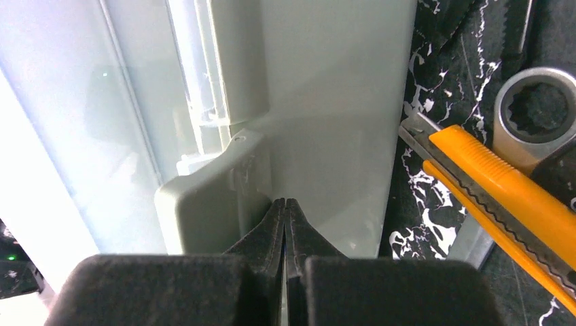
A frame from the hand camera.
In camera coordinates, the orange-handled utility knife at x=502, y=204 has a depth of 4.7 inches.
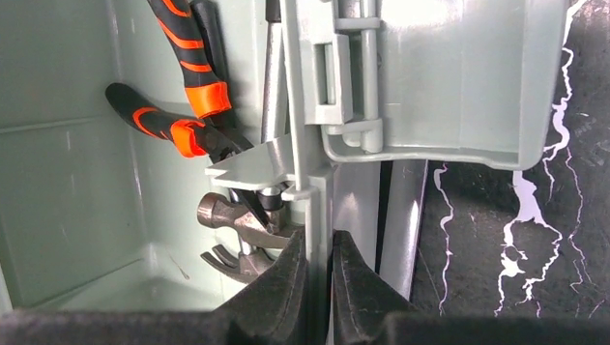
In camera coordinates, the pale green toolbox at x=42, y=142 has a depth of 10.4 inches.
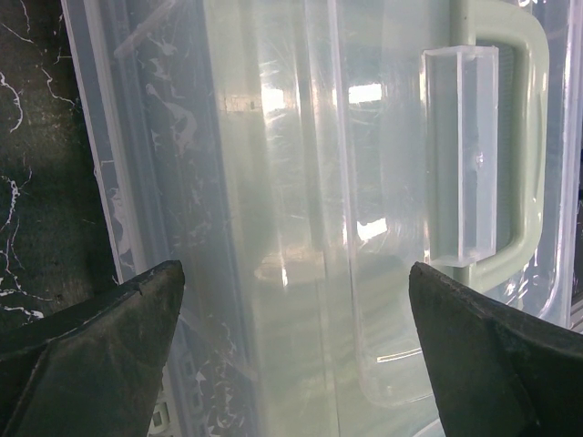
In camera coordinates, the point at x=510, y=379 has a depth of 3.0 inches.
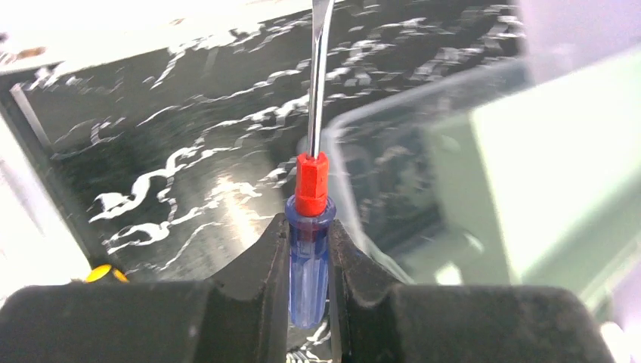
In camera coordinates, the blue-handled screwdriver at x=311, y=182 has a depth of 4.7 inches.
